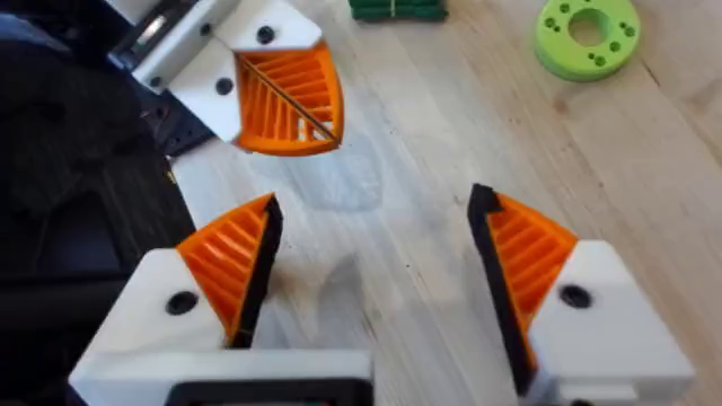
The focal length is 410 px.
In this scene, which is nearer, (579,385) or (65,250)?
(579,385)

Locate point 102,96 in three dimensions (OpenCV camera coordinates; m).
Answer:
(-0.893, -0.344, 1.401)

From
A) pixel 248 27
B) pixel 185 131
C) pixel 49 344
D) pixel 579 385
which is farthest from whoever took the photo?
pixel 49 344

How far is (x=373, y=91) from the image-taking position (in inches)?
16.48

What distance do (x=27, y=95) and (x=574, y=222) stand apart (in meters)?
1.756

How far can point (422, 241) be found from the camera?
38.2 cm

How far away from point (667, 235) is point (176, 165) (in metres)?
0.469

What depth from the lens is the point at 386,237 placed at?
38.6 cm

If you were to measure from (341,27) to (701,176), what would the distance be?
36.9 centimetres

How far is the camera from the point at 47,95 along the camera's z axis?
4.655 ft

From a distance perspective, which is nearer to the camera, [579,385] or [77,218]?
[579,385]

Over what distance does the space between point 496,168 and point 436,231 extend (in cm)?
8.3

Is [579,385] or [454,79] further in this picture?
[454,79]

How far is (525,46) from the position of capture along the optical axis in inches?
16.13

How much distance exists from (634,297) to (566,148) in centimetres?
29.3

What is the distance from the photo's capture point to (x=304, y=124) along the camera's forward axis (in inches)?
9.15

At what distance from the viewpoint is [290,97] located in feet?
0.759

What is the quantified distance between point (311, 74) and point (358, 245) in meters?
0.195

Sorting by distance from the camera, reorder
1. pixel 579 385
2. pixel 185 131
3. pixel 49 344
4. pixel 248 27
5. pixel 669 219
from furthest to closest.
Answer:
pixel 49 344 > pixel 185 131 > pixel 669 219 > pixel 248 27 > pixel 579 385

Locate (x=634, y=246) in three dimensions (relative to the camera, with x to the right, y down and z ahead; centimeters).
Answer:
(23.6, 4.3, 36.2)

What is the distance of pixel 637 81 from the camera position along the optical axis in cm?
39.1

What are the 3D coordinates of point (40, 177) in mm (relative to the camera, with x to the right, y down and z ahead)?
(-1069, -66, 1357)

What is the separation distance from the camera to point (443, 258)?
0.377m
